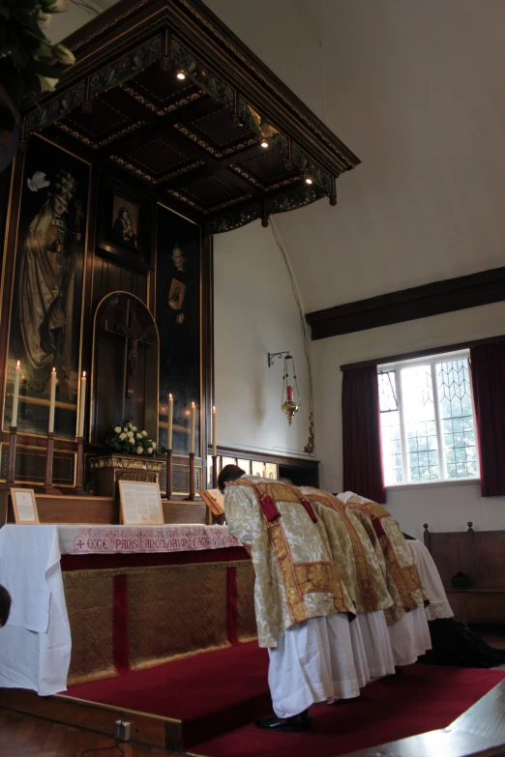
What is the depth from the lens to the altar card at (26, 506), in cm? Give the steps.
Edges: (21, 488), (27, 524)
True size parallel to the image plane ≈ 28.5 cm
Apparent size = √((27 - 21)² + (524 - 488)²) = 36 px
Focal length ≈ 650 px
Distance from the camera = focal length × true size / apparent size = 650 × 28.5 / 36 = 514.6 cm
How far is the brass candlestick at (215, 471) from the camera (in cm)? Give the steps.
Edges: (214, 454), (214, 488)
True size parallel to the image plane ≈ 36.4 cm
Apparent size = 488 - 454 = 34 px
Distance from the camera = focal length × true size / apparent size = 650 × 36.4 / 34 = 695.9 cm
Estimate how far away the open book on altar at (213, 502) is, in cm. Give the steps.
Edges: (207, 489), (223, 514)
True size parallel to the image plane ≈ 25.0 cm
Apparent size = √((223 - 207)² + (514 - 489)²) = 30 px
Distance from the camera = focal length × true size / apparent size = 650 × 25.0 / 30 = 541.7 cm
